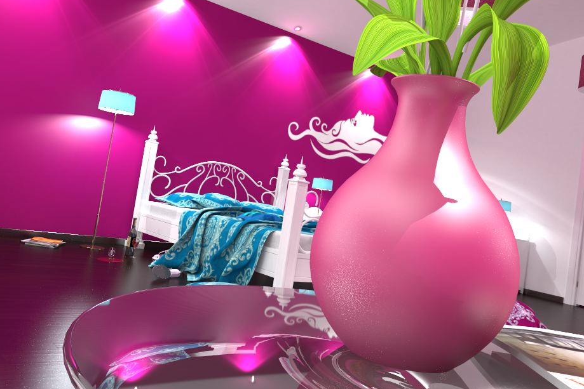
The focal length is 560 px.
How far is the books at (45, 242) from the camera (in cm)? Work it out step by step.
Endpoints: (21, 239), (63, 244)
Physical size ≈ 33.1 cm
Apparent size = √((63 − 21)² + (244 − 239)²) = 42 px
Depth = focal length × physical size ÷ apparent size = 560 × 33.1 ÷ 42 = 441.3 cm
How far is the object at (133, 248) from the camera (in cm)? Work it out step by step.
Endpoints: (136, 237), (132, 258)
Physical size ≈ 16.9 cm
Apparent size = √((136 − 132)² + (258 − 237)²) = 21 px
Depth = focal length × physical size ÷ apparent size = 560 × 16.9 ÷ 21 = 450.7 cm
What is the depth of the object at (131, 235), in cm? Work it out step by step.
Endpoints: (135, 217), (130, 257)
Physical size ≈ 33.1 cm
Apparent size = √((135 − 130)² + (257 − 217)²) = 40 px
Depth = focal length × physical size ÷ apparent size = 560 × 33.1 ÷ 40 = 463.4 cm
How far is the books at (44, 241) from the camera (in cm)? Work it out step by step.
Endpoints: (26, 239), (62, 244)
Physical size ≈ 29.2 cm
Apparent size = √((62 − 26)² + (244 − 239)²) = 36 px
Depth = focal length × physical size ÷ apparent size = 560 × 29.2 ÷ 36 = 454.2 cm
